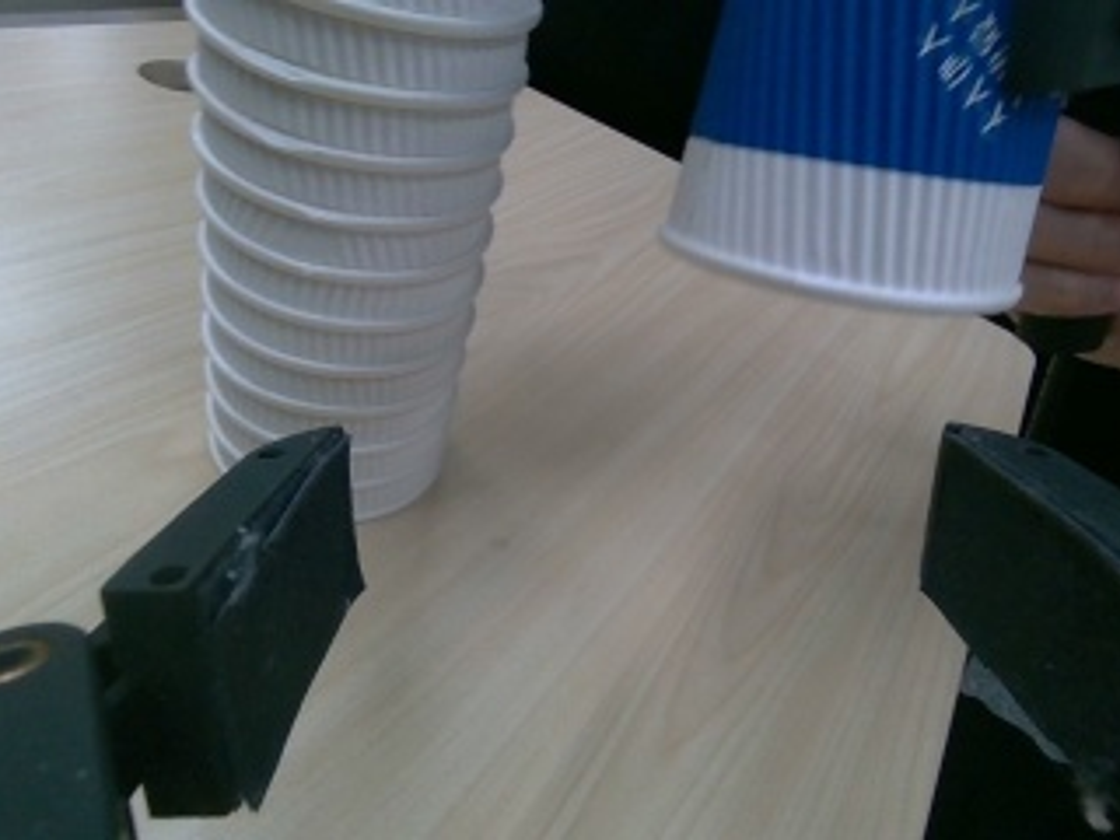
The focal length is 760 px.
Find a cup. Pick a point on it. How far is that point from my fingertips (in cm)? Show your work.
Where the fingertips would meet: at (632, 470), depth ≈ 11.4 cm
Cup: at (862, 166), depth ≈ 13.1 cm
Ahead = object depth − fingertip depth = 13.1 − 11.4 = 1.7 cm
Right of the fingertips ≈ 4.1 cm
Down from the fingertips ≈ -5.1 cm
Straight-line distance = √(ahead² + right² + down²) = √(1.7² + 4.1² + (-5.1)²) = 6.8 cm
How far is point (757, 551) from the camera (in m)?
0.28
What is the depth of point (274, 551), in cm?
7.6
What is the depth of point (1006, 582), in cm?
8.1
